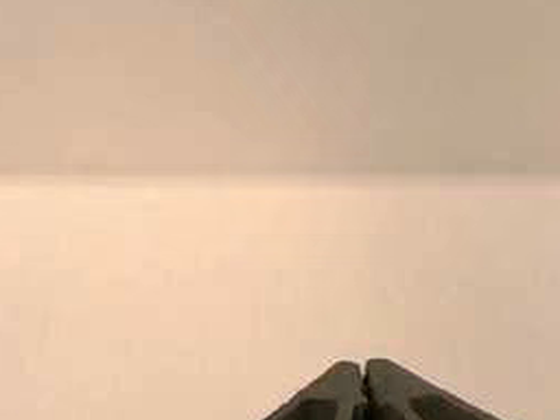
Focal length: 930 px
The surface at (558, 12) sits 557 mm from the camera.
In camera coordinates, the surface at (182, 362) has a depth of 543 mm.
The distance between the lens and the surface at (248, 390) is 524 mm.
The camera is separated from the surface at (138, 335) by 559 mm.
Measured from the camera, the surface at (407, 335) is 542 mm away.
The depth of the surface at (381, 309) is 558 mm.
